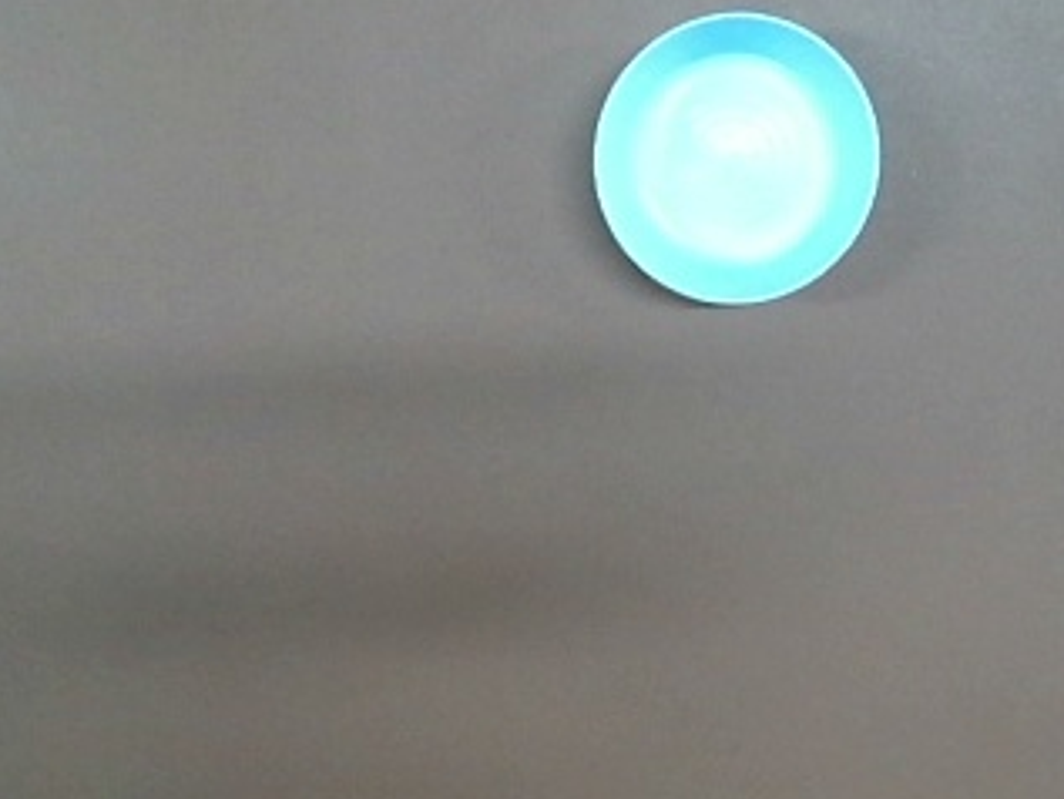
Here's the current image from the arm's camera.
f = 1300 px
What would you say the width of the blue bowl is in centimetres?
12.3
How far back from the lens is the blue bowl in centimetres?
57.8
